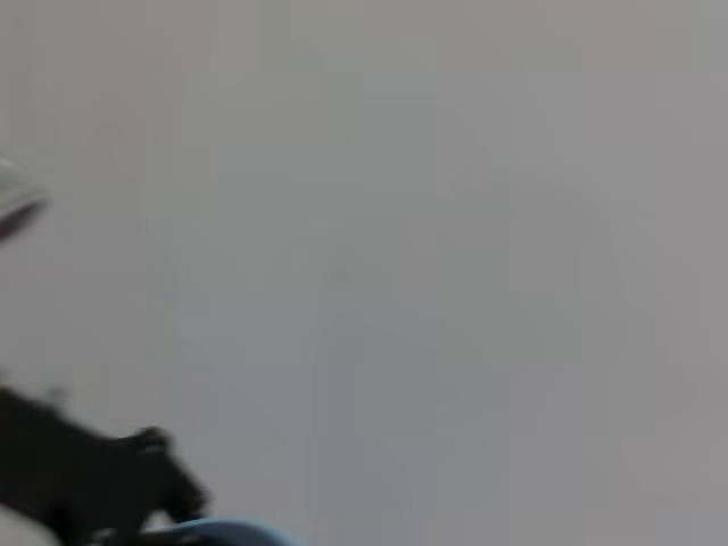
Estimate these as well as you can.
If you stretched a string from point (269, 295) straight to point (380, 509), how long would it be? Use centimetres.
18.5
What's the z-distance of point (679, 69) from the camera? Use centimetres.
36.5
Say the depth of point (269, 295). Use centimetres.
55.4
What depth would a depth sensor at the camera report for point (380, 509)? Use centimetres.
50.5
